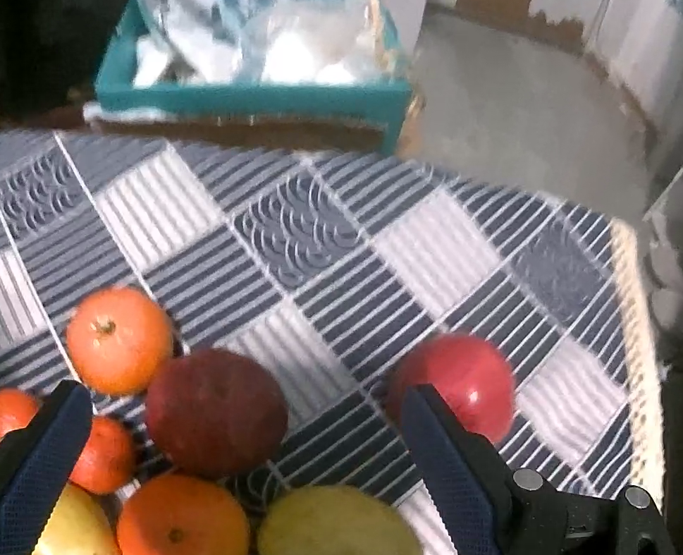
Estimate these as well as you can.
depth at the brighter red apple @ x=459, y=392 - 20.6 cm
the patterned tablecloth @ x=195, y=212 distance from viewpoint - 29.4 cm
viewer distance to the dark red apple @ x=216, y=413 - 19.1 cm
